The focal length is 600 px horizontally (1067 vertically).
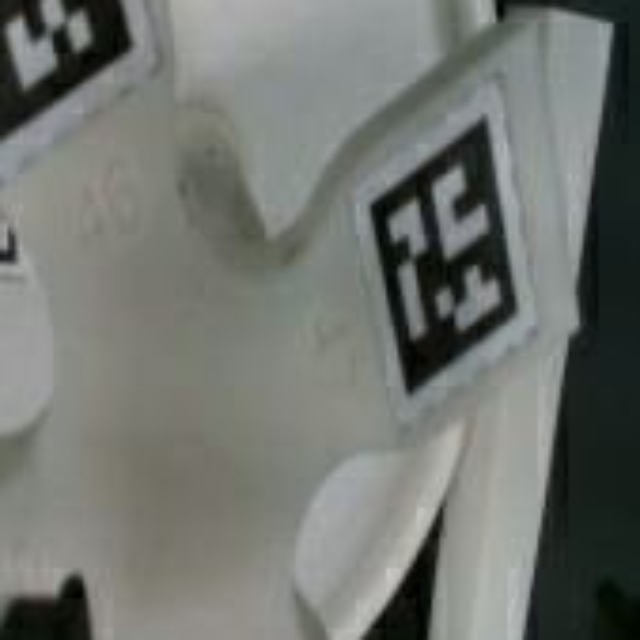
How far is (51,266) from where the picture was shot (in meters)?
0.083

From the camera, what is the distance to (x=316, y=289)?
3.60 inches

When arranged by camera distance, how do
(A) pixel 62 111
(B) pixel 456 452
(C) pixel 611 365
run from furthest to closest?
(C) pixel 611 365, (B) pixel 456 452, (A) pixel 62 111

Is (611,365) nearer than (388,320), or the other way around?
(388,320)

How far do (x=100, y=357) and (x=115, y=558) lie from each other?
0.019 metres

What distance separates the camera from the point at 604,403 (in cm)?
23.9

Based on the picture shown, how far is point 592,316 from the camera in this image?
232 millimetres

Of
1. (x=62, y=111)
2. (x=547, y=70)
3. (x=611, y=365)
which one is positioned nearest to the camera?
(x=62, y=111)

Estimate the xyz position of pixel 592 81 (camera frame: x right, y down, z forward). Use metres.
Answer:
(0.082, -0.041, 0.185)

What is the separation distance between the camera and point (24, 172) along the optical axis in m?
0.080

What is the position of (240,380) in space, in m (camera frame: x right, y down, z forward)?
(-0.012, 0.005, 0.091)

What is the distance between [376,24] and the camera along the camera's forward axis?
0.193 metres

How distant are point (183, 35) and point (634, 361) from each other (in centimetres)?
18.3

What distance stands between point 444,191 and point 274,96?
108 millimetres

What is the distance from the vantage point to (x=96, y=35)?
0.079 m

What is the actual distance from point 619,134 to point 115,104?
196mm

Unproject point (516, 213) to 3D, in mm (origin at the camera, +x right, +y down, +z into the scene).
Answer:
(31, -9, 96)

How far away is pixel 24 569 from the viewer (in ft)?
0.295

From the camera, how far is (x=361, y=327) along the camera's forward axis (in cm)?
9.4

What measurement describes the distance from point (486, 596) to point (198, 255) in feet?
0.509

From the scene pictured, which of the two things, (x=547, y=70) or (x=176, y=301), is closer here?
(x=176, y=301)

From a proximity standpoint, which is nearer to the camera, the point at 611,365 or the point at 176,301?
the point at 176,301

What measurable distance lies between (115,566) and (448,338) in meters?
0.056
